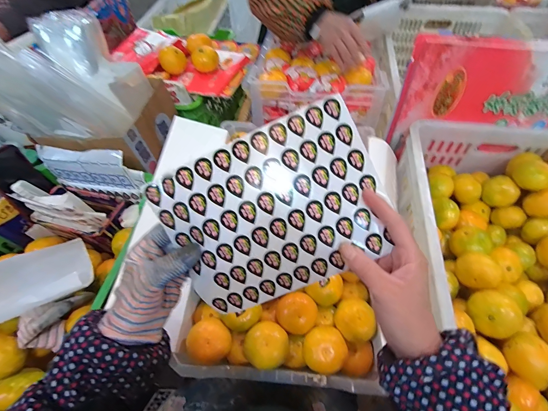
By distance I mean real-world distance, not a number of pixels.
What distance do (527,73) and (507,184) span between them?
21.8 centimetres

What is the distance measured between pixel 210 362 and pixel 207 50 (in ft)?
2.67

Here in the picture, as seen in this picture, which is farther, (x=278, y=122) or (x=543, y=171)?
(x=543, y=171)

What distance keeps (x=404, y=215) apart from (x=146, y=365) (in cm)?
54.8

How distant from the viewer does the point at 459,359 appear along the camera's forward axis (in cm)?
21.5

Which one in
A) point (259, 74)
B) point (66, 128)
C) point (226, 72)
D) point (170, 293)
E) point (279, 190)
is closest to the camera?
point (279, 190)

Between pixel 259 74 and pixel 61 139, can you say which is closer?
pixel 61 139

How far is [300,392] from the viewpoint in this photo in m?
0.59

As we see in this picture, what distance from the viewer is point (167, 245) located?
313mm

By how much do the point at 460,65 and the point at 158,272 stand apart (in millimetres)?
628

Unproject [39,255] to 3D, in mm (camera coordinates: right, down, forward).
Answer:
(-418, 92, 522)

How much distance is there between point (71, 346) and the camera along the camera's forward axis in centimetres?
27.3

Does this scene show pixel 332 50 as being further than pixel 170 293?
Yes

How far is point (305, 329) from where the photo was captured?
45.8cm

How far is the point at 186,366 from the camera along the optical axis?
0.43 m

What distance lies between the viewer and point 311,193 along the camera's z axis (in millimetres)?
280

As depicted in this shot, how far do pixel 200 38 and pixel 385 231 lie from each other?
0.89 m

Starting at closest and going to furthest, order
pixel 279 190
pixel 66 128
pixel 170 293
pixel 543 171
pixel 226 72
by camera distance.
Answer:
pixel 279 190
pixel 170 293
pixel 543 171
pixel 66 128
pixel 226 72

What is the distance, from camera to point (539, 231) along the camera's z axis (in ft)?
1.77

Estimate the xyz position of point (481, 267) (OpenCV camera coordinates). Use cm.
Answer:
(36.6, 10.9, 46.2)

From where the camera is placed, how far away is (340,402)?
22.70 inches

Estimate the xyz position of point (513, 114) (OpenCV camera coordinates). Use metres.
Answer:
(0.512, -0.192, 0.569)

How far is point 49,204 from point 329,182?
0.59 metres
